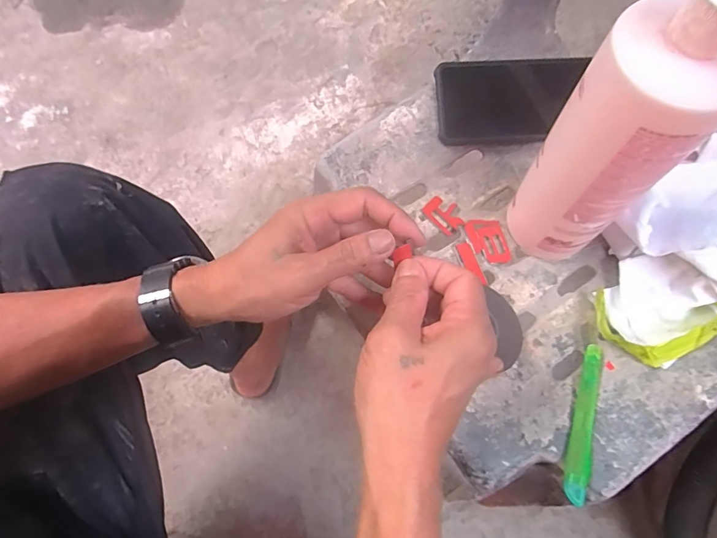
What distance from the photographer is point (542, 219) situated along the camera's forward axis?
38.0 centimetres

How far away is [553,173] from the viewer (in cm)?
34.4

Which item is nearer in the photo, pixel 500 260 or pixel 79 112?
pixel 500 260

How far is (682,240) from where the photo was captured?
0.36 metres

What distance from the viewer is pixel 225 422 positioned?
742 millimetres

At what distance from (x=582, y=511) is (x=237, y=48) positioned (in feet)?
3.56

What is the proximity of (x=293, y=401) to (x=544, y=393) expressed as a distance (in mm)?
476

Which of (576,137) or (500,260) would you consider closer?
(576,137)

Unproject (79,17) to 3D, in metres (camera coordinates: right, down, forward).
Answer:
(-0.630, -0.569, 1.031)

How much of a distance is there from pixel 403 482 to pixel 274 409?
0.56 m

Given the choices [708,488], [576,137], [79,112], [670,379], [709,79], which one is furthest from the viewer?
[79,112]

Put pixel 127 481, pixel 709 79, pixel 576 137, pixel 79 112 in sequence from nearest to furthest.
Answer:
pixel 709 79 → pixel 576 137 → pixel 127 481 → pixel 79 112

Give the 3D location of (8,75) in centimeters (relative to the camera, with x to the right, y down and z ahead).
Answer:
(-75.1, -41.5, 97.9)

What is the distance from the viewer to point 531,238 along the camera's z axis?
1.343ft

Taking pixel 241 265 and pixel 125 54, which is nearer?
pixel 241 265

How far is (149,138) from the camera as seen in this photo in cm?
93.5

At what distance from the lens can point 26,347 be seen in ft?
0.96

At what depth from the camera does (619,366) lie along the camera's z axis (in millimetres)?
374

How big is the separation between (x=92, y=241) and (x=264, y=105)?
0.67 meters

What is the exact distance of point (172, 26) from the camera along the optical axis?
3.336 feet

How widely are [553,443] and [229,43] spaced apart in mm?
1020

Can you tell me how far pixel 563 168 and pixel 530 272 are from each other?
11.9 cm

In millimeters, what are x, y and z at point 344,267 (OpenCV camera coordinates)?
(-9, -1, 285)
